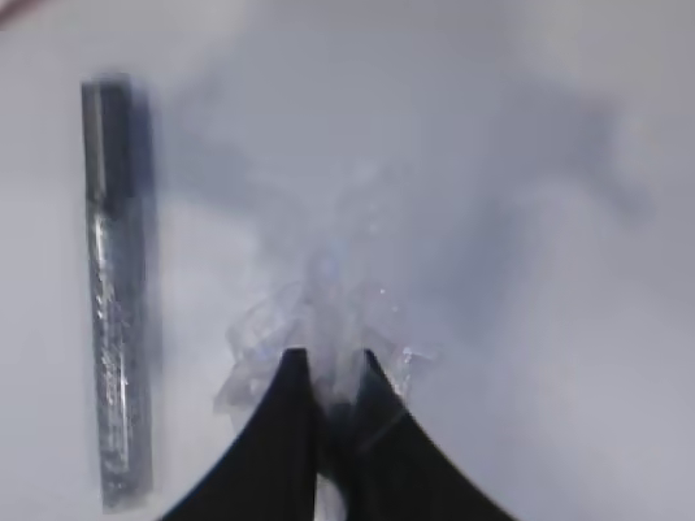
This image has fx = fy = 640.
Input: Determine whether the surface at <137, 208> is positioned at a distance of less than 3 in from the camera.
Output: no
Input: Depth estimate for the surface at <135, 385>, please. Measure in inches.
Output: 7.9 in
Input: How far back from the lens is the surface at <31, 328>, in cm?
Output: 20.2 cm
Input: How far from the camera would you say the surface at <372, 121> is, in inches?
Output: 7.7 in
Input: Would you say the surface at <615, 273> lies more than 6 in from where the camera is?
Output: yes
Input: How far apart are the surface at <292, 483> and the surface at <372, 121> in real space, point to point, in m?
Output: 0.138 m
